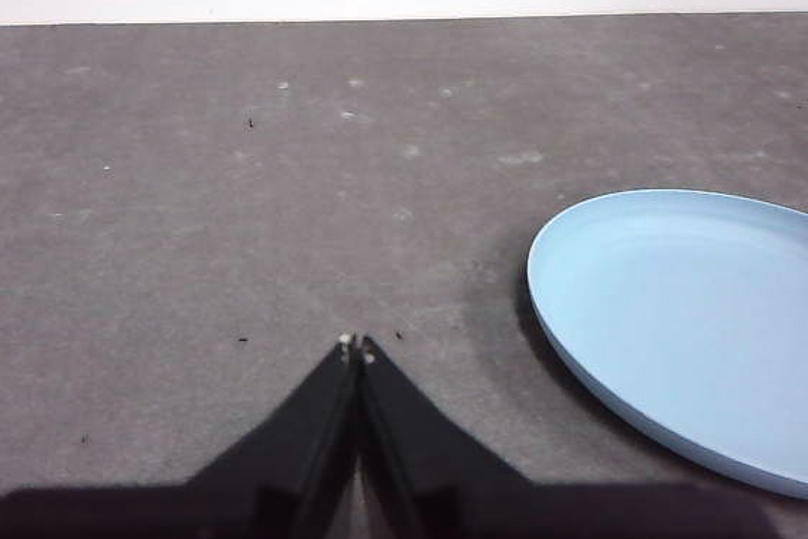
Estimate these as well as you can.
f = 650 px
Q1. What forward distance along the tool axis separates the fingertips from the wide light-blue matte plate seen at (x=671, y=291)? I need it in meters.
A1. approx. 0.185 m

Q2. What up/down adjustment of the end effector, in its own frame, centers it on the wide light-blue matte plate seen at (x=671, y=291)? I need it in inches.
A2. 3.0 in down

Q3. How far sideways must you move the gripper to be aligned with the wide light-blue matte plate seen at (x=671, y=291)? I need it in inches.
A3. 6.2 in right

